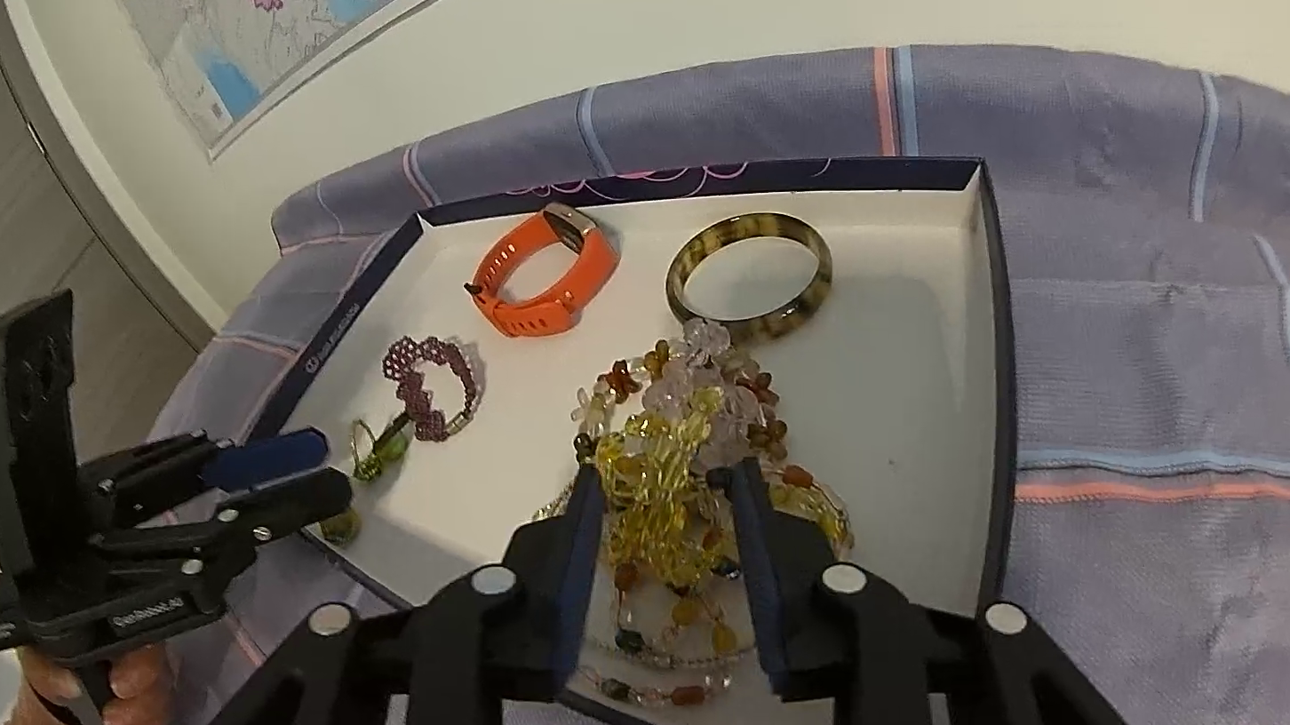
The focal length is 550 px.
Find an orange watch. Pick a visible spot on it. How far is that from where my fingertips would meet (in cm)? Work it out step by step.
Where the fingertips would meet: at (669, 494), depth: about 12.9 cm
Orange watch: at (551, 313), depth: about 20.9 cm
Ahead = object depth - fingertip depth = 20.9 - 12.9 = 8.0 cm
Right of the fingertips: about -4.5 cm
Down from the fingertips: about -4.9 cm
Total distance = sqrt(ahead^2 + right^2 + down^2) = sqrt(8.0^2 + (-4.5)^2 + (-4.9)^2) = 10.4 cm
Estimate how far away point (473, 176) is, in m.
0.350
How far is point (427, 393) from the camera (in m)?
0.224
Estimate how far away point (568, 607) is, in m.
0.076
